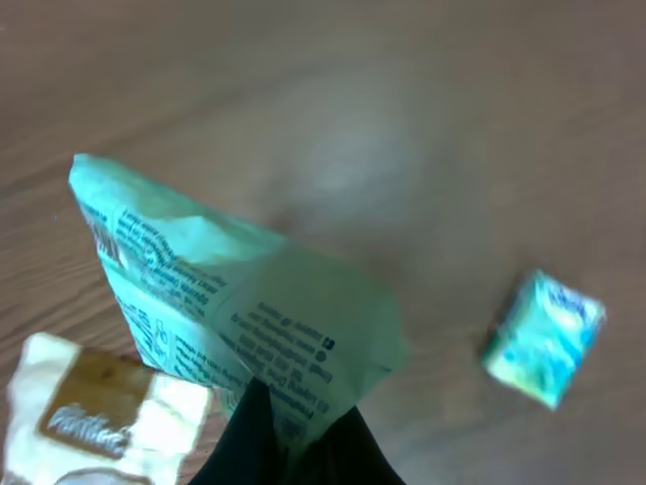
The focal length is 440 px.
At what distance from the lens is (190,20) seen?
0.32m

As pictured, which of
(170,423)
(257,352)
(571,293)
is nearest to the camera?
(257,352)

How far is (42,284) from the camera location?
1.103ft

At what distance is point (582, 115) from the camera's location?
0.30m

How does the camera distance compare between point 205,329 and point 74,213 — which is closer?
point 205,329

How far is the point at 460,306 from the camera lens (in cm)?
31.4

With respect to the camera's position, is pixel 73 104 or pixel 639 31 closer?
pixel 639 31

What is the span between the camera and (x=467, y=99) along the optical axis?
0.31m

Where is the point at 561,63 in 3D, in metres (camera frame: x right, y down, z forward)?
(0.164, -0.122, 0.301)

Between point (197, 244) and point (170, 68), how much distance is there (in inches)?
10.49

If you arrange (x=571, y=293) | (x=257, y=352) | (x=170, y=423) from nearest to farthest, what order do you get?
(x=257, y=352)
(x=571, y=293)
(x=170, y=423)

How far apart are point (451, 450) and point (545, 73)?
0.28m

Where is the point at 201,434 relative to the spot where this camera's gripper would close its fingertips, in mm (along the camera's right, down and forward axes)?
(-91, 113, 237)

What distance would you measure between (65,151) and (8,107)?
0.194 feet

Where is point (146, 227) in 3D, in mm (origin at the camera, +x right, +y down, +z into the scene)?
(-44, -4, 107)

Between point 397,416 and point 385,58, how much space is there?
0.26 meters

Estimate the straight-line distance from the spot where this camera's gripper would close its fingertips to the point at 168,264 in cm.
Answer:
4.5

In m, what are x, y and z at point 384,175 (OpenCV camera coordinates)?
(0.044, -0.048, 0.313)

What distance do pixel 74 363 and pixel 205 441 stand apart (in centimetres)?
11.8

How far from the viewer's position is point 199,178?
323mm

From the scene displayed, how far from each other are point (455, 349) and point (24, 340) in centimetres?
33.4

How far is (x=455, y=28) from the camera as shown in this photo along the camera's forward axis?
12.00 inches

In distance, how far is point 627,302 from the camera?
0.30 meters

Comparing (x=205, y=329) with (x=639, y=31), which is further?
(x=639, y=31)

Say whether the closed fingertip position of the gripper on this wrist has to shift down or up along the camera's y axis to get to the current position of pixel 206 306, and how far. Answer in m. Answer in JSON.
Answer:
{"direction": "up", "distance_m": 0.021}

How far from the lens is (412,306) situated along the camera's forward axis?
316 mm

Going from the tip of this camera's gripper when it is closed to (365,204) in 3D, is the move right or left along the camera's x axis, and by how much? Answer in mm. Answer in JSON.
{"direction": "right", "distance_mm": 33}
